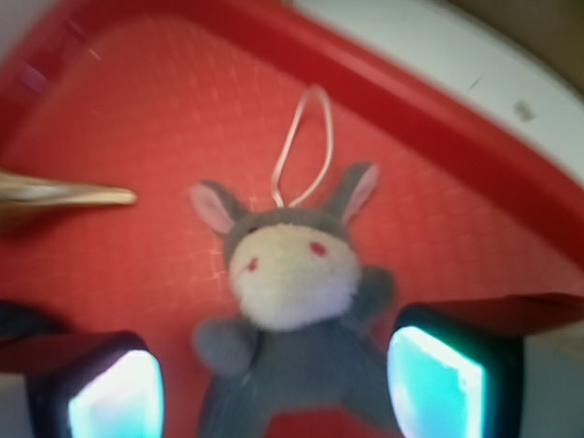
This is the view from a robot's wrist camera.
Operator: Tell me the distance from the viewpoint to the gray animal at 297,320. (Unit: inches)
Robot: 2.8 in
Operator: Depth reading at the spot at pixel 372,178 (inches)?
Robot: 4.2 in
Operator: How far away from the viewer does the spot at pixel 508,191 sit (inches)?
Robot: 4.2 in
